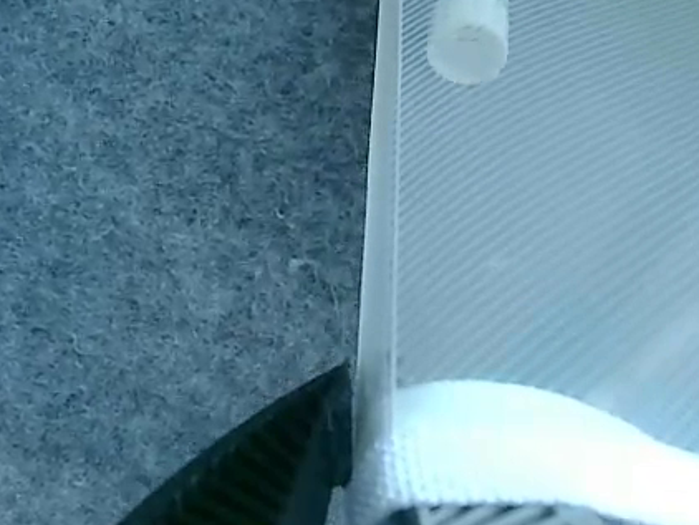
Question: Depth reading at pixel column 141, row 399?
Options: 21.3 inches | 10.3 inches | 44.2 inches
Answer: 10.3 inches

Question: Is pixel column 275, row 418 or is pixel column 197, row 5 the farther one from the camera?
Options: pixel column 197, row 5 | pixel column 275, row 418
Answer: pixel column 197, row 5

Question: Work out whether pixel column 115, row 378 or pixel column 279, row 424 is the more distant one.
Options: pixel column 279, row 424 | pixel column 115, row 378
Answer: pixel column 115, row 378

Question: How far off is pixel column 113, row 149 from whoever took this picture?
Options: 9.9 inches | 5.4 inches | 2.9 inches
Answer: 9.9 inches

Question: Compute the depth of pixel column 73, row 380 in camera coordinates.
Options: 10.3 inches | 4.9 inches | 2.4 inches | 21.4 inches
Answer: 10.3 inches

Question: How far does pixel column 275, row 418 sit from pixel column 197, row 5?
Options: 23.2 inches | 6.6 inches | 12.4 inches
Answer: 6.6 inches

